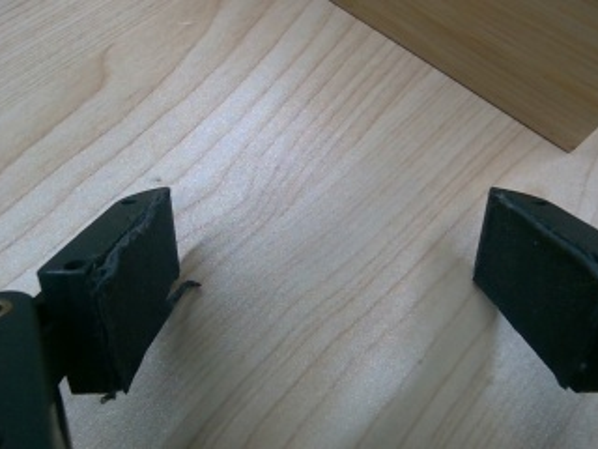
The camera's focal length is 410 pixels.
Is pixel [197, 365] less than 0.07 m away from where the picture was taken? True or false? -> False.
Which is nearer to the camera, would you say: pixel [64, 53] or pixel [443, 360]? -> Pixel [443, 360].
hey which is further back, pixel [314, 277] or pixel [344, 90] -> Pixel [344, 90].
